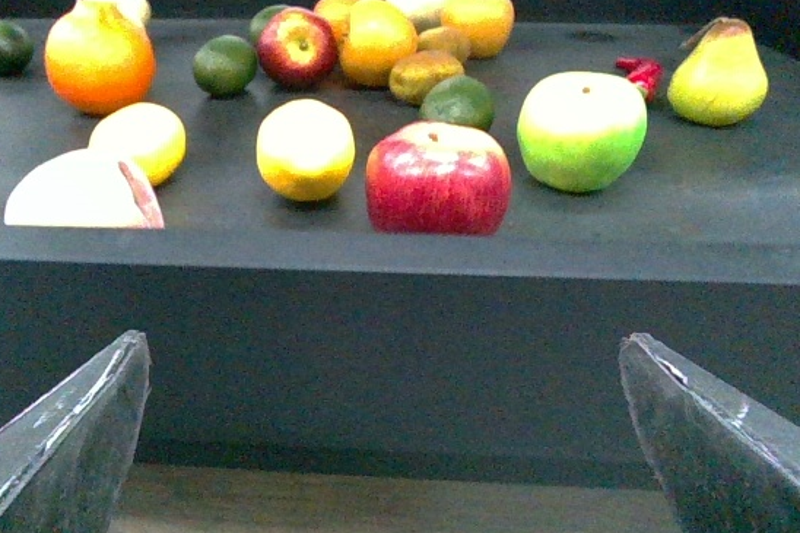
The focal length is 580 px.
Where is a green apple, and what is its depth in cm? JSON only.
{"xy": [581, 129], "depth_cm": 38.1}
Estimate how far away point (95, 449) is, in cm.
8.1
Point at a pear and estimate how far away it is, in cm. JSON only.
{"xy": [720, 76], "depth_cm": 49.8}
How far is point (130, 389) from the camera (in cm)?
9.2
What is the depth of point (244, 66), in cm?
58.5
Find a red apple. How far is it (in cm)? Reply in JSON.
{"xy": [435, 177], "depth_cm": 30.3}
